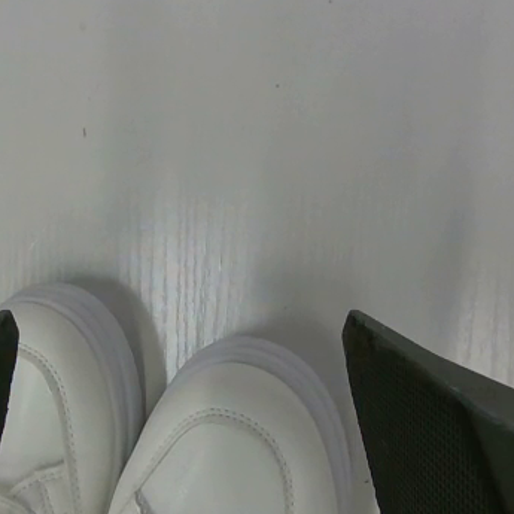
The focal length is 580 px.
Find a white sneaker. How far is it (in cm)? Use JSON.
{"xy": [228, 510], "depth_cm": 19.2}
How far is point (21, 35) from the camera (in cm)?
27.3
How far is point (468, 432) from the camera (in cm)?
8.3
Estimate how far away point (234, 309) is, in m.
0.239
